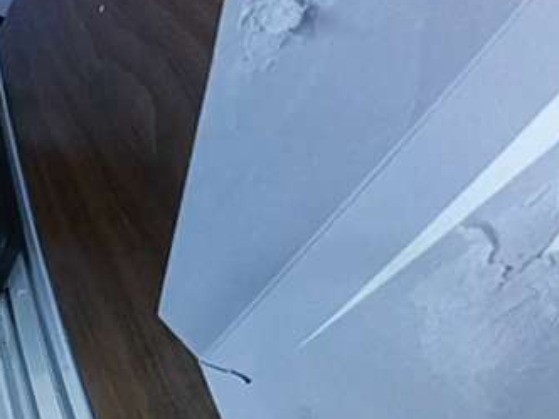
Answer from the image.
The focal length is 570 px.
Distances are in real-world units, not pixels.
The spot at (537, 88) and the spot at (266, 7) sit about 6 cm from each other.
distance from the spot at (212, 98) to the spot at (335, 93) is roughly 3 cm
The spot at (537, 88) sits 10 cm from the camera.
